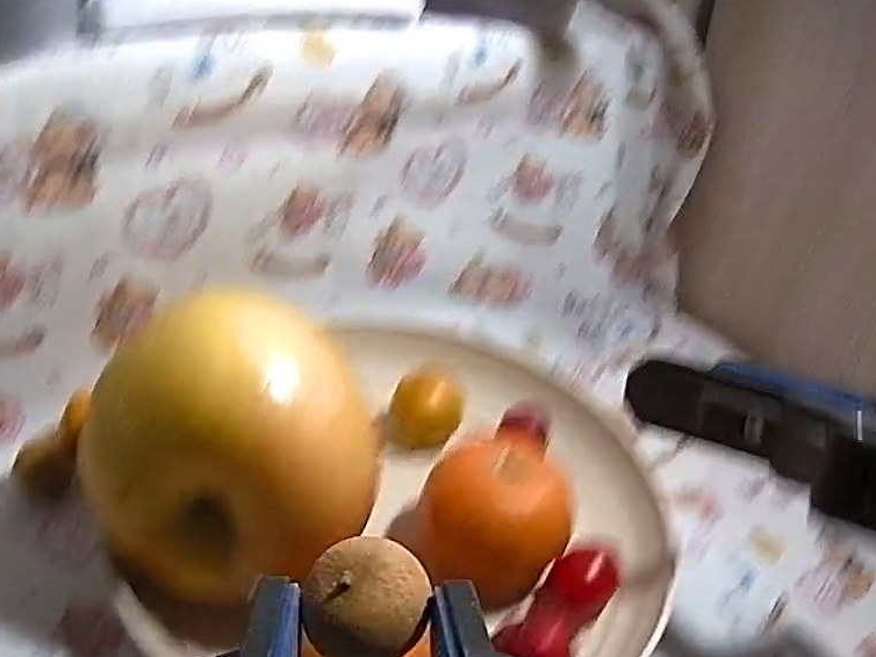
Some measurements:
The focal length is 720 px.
The cream plate at pixel [634, 500] stays put; if you carried the small yellow fruit at pixel [425, 408] there, would you move it right or left across the image?
Answer:
right
is the small yellow fruit at pixel [425, 408] narrow enough for a gripper opening of 2 inches? Reply YES or NO.
Answer:
YES
quick one: in the image, would the small round brown fruit at pixel [367, 605] go down or up to get to the small yellow fruit at pixel [425, 408]?
Answer:
up
To end up at the cream plate at pixel [634, 500], should the small round brown fruit at pixel [367, 605] be nudged left or right?
Answer:
right
